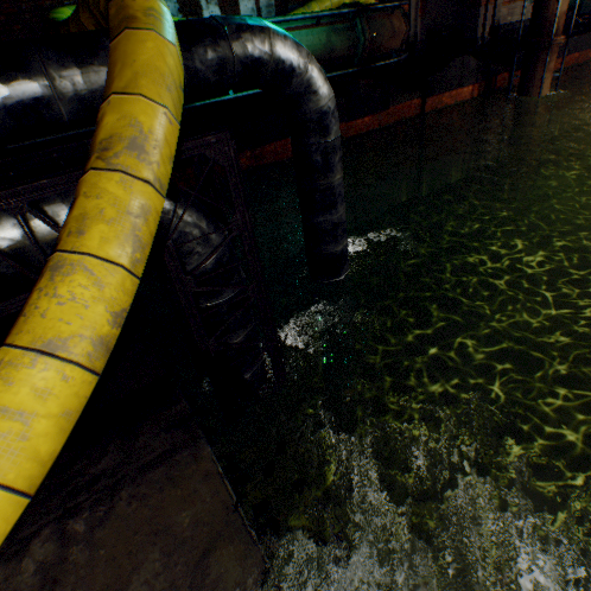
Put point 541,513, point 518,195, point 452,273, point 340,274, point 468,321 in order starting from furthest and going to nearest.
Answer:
1. point 518,195
2. point 452,273
3. point 468,321
4. point 541,513
5. point 340,274

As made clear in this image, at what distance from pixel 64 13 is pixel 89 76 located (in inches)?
134

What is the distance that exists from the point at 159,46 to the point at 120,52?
0.73 feet

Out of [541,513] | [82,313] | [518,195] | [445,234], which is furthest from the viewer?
[518,195]

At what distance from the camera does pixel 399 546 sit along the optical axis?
6.23 m

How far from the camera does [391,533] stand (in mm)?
6386

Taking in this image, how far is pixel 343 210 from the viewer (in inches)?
199

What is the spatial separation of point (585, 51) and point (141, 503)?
23.1 m

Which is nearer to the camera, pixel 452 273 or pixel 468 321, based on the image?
pixel 468 321

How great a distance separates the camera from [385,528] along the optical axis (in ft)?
21.2

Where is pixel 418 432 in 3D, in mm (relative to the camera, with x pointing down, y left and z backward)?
(2836, -2586, -7973)

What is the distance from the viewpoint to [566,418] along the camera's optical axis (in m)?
7.38

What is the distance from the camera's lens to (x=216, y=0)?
9.61m

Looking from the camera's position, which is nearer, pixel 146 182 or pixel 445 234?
pixel 146 182

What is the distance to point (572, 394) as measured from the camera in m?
7.79

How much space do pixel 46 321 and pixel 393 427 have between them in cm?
769

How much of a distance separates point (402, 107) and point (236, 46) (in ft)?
33.8

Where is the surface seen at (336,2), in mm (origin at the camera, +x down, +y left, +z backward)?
(-7763, -1103, -9578)

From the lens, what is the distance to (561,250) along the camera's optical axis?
11880 millimetres

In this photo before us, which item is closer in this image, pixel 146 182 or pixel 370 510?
pixel 146 182

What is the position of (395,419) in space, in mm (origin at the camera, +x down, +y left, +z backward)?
(2666, -2201, -8300)

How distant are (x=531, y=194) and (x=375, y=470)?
13308 millimetres

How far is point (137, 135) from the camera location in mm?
2000
